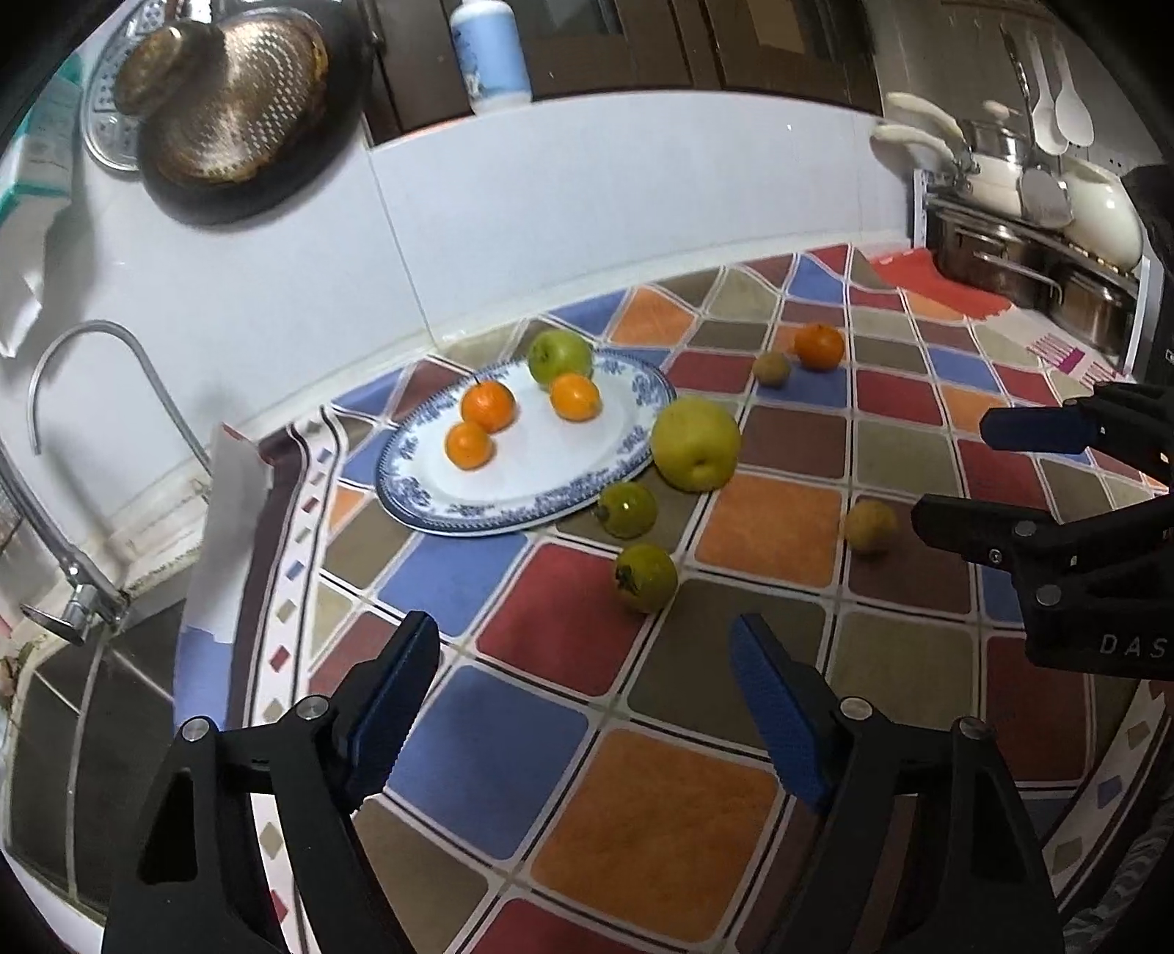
**Question:** how wide the small green fruit @ (646, 578) is? In centimetres, please.
**Answer:** 2.6 centimetres.

**Question:** Estimate how far from the lens the small green fruit @ (646, 578) is. In centimetres, please.
**Answer:** 17.9 centimetres.

